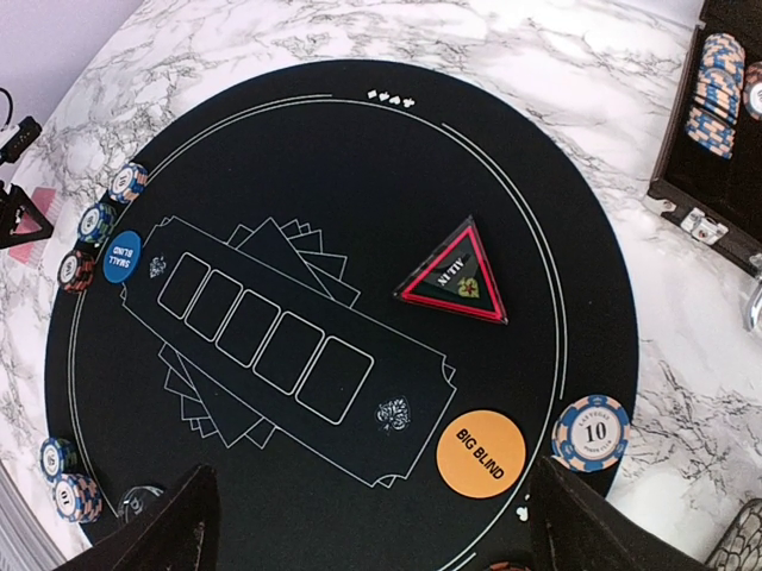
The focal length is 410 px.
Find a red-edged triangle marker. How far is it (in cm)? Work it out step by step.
Position in the image: (454, 282)
Edge pixels: (401, 300), (490, 269)
Span in pixels = sqrt((490 - 401)^2 + (300 - 269)^2) = 94 px
True span: about 5.6 cm
Distance = focal length * true span / span in pixels = 410 * 5.6 / 94 = 24.4 cm
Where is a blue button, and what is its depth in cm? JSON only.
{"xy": [123, 255], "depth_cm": 31.3}
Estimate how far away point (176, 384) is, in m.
0.265
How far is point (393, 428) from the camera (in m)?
0.223
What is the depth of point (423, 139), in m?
0.280
